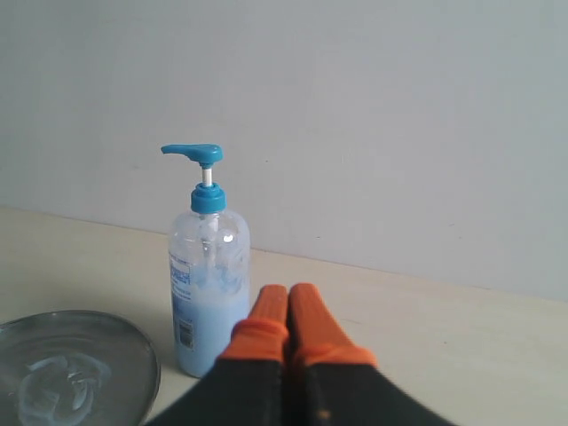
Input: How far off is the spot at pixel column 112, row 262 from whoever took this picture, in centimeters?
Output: ~69.6 cm
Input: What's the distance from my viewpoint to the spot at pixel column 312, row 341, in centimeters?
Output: ~8.6 cm
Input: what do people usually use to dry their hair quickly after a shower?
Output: a hair dryer
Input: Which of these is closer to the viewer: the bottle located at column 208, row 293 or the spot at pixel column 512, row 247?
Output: The bottle located at column 208, row 293
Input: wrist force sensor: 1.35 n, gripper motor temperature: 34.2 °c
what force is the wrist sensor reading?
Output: the wrist force sensor is reading 1.35 n.
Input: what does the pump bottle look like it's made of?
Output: clear plastic
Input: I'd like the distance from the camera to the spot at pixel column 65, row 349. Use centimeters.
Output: ~51.4 cm
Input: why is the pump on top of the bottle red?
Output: the pump on the bottle is actually blue, not red.
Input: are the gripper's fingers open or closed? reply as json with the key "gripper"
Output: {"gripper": "closed"}
